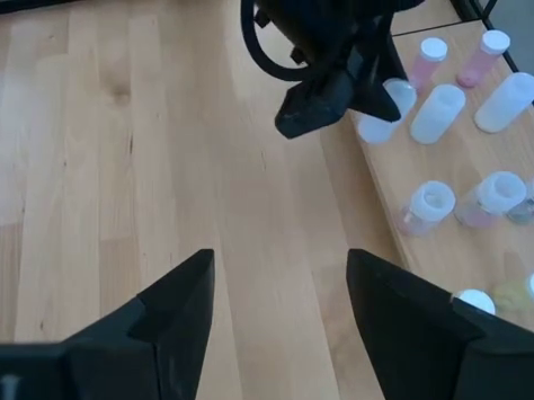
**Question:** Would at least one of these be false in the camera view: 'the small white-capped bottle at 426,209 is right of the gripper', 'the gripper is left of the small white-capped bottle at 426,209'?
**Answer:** No.

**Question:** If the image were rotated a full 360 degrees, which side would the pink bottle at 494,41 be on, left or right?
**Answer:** Right.

